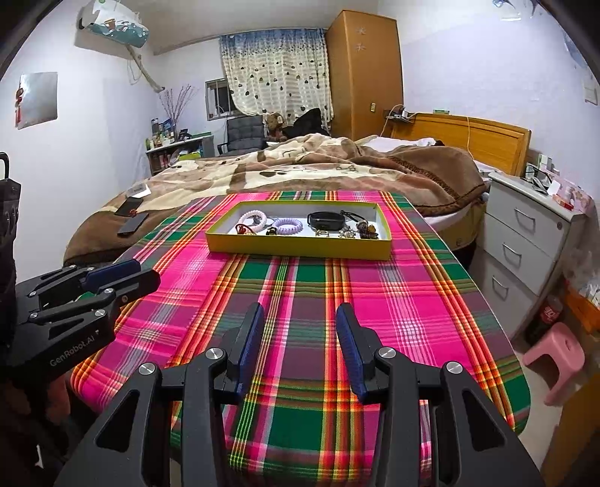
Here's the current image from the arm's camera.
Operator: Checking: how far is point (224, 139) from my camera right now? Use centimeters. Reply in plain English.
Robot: Point (224, 139) sits 252 centimeters from the camera.
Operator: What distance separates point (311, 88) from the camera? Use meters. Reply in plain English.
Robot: The camera is separated from point (311, 88) by 2.32 meters.
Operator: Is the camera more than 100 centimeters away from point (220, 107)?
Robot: Yes
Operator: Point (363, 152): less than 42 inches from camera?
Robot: No
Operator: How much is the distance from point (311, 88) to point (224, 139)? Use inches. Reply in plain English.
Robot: Taking depth into account, point (311, 88) and point (224, 139) are 49 inches apart.
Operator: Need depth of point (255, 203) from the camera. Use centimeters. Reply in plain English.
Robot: From the viewpoint of this photo, point (255, 203) is 47 centimeters away.
